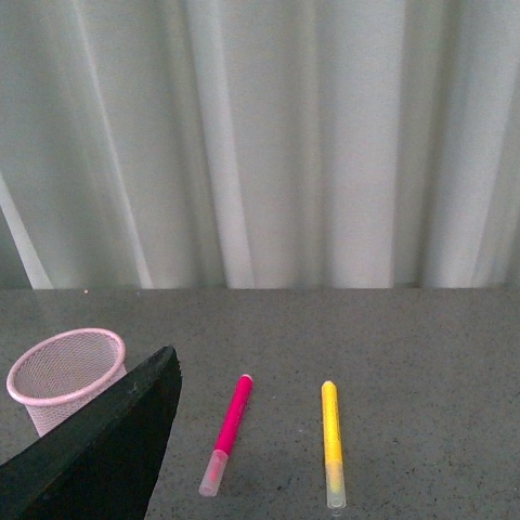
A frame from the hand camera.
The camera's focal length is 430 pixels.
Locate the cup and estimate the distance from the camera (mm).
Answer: [63, 375], 380 millimeters
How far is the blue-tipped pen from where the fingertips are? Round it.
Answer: I can't answer that: there isn't a blue-tipped pen in the photo.
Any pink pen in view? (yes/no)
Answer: Yes.
